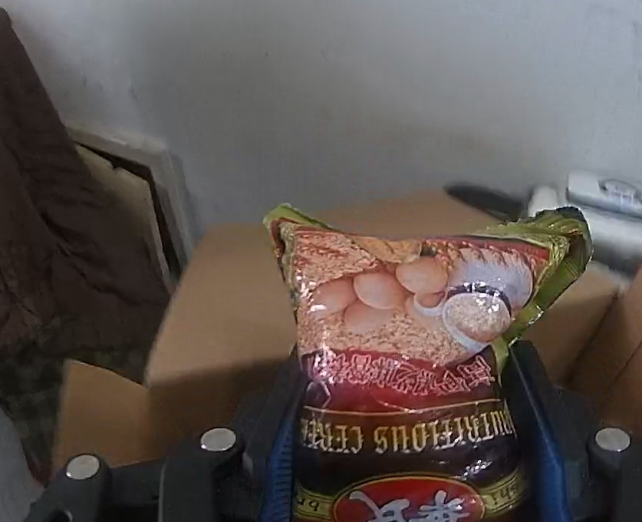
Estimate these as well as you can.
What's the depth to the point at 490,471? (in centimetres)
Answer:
8 cm.
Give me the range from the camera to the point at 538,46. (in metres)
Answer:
0.33 m.
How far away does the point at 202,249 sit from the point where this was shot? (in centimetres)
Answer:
35 cm.
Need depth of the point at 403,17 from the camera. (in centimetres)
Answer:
38 cm.
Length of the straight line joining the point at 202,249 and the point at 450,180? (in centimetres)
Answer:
26 cm.
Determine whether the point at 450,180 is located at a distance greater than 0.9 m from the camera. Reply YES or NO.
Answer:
NO.
